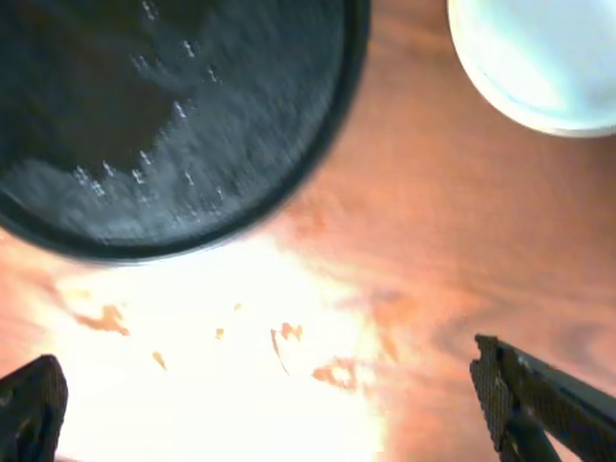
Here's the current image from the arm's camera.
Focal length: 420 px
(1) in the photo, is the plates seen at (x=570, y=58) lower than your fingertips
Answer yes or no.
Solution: No.
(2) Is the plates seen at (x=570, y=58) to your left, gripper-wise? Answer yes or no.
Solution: No.
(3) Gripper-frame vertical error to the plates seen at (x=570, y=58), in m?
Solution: Up 0.060 meters.
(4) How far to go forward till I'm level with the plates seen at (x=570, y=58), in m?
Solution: 0.247 meters.
